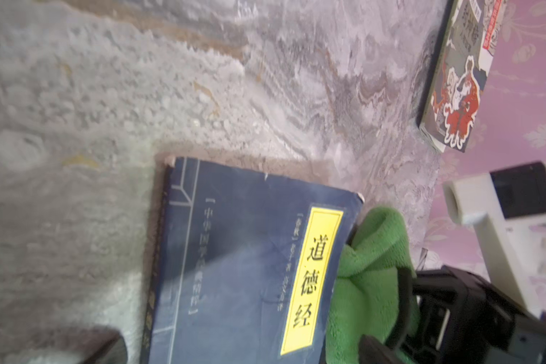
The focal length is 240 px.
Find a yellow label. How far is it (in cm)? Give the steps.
Pixel: (324, 218)
Edge pixels: (293, 351), (327, 208)
Size in the image = sqrt((327 - 293)^2 + (351 - 208)^2) = 147 px
Physical size: about 9.6 cm
Depth = focal length * physical size / size in the image = 240 * 9.6 / 147 = 15.7 cm
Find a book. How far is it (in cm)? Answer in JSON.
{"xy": [255, 234], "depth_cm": 12.3}
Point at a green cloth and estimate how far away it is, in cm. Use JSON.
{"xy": [363, 312], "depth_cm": 18.6}
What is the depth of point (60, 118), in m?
0.069
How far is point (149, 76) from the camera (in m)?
0.082
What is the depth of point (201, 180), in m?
0.097
